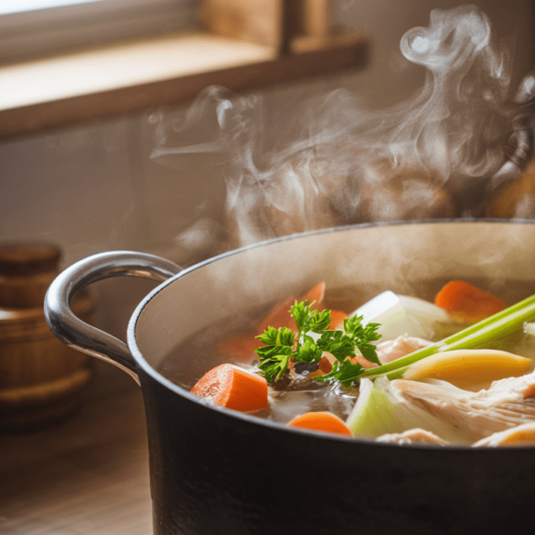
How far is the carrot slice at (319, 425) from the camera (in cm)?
90.2
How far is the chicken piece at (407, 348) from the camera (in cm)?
97.0
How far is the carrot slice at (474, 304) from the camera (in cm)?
101.9
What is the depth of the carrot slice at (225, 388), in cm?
92.7
